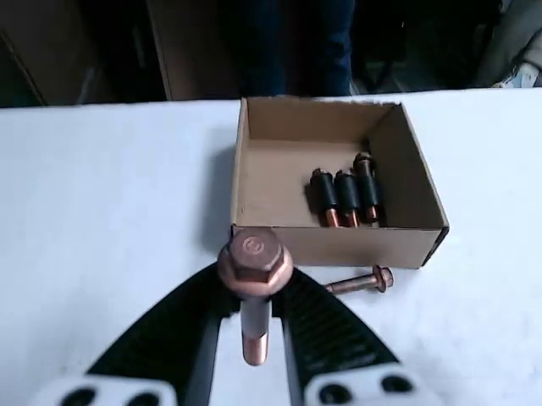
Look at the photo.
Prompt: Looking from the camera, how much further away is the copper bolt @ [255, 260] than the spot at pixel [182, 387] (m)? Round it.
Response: 0.04

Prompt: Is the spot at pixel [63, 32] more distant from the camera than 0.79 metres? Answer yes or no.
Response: Yes

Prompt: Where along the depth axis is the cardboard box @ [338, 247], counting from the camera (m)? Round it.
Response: 0.28

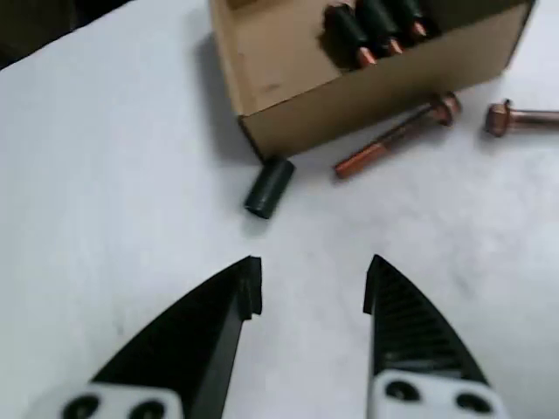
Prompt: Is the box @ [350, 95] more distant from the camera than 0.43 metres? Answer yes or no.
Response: No

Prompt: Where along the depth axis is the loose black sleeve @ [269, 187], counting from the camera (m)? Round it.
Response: 0.22

